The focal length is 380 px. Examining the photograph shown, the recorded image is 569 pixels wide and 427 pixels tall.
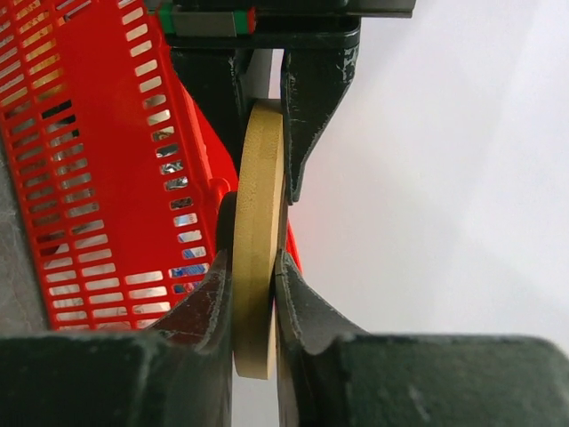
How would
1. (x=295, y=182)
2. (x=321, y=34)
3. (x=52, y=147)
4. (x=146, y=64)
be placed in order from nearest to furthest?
(x=321, y=34) → (x=295, y=182) → (x=146, y=64) → (x=52, y=147)

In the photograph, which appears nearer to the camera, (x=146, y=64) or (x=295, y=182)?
(x=295, y=182)

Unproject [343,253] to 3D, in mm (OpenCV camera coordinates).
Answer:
(103, 71, 679)

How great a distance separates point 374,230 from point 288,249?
0.160 metres

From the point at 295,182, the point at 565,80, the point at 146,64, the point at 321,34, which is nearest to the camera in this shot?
the point at 321,34

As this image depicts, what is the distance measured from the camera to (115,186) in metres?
0.357

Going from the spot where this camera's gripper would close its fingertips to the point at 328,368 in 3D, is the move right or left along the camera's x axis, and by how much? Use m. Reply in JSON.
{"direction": "right", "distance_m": 0.017}

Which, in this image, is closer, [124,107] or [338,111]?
[124,107]

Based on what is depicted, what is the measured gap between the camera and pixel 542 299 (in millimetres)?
629

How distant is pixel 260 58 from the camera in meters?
0.141

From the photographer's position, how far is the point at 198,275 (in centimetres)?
34.4

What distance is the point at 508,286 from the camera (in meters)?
0.637

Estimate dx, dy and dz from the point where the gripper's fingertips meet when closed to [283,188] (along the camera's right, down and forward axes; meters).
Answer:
(0.011, -0.029, 0.014)

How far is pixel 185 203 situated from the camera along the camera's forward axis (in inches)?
13.57

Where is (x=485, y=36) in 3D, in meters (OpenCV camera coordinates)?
(0.322, -0.285, 0.632)

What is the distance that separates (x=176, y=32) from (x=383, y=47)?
0.623 m

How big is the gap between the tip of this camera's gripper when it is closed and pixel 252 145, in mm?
47

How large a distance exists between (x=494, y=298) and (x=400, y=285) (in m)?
0.147

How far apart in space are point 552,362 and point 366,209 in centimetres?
65.1

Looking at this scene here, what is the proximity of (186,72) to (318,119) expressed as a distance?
49 mm

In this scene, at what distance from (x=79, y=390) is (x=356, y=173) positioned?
2.184 feet

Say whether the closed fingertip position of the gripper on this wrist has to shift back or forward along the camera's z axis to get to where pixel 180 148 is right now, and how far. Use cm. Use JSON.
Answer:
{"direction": "forward", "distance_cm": 18.0}

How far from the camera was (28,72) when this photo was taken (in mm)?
370

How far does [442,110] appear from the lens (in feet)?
2.128

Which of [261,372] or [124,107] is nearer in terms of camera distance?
[261,372]

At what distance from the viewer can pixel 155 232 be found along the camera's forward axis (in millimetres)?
350

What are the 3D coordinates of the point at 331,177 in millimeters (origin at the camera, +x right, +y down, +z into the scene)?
(81, -63, 682)
